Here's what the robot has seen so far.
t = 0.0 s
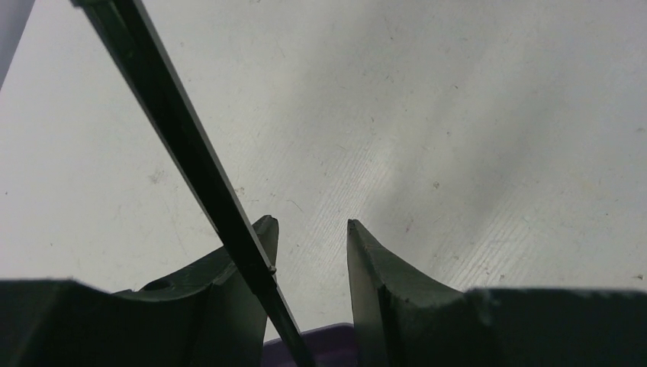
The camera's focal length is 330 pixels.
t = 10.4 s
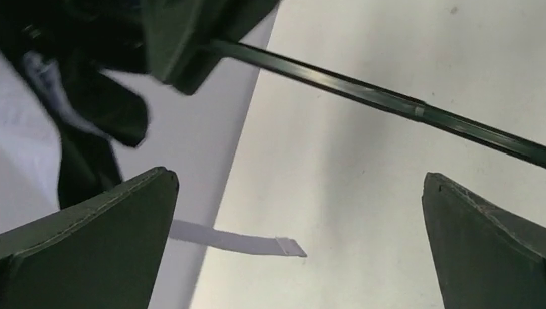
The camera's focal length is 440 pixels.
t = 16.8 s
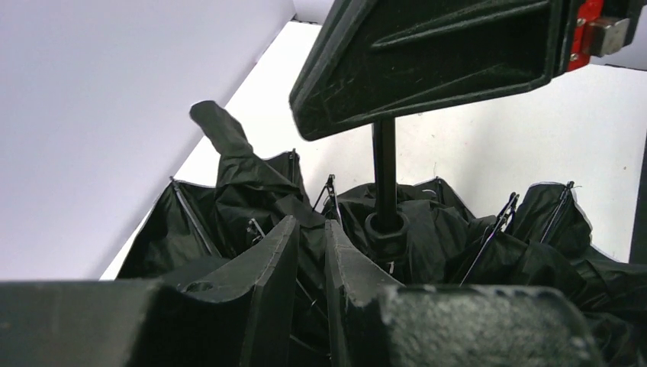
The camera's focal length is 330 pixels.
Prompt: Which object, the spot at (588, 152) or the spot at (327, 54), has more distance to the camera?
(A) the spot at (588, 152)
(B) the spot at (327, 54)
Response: A

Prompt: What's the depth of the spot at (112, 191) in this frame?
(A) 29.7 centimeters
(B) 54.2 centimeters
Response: B

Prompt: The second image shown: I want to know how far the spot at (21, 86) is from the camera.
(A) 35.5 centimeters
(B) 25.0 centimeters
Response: B

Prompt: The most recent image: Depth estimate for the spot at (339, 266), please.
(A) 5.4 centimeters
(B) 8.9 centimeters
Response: B

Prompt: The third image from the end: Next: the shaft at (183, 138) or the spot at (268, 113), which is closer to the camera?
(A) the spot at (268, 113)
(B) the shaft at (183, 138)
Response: B

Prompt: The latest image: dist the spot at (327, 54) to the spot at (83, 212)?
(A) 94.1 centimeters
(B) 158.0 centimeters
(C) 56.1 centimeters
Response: C

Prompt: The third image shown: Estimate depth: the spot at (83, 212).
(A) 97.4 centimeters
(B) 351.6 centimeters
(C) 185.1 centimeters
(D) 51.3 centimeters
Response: D

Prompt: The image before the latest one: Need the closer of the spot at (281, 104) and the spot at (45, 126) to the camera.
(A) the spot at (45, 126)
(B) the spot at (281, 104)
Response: A

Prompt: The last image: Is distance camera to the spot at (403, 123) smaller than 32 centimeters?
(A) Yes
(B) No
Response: B

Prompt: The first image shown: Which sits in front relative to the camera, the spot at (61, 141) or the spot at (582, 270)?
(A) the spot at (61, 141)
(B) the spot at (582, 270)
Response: B

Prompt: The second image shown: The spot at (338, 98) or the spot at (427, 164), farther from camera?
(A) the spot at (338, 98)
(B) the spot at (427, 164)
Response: A

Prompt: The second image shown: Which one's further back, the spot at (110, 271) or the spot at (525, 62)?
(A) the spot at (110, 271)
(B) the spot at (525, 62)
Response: B

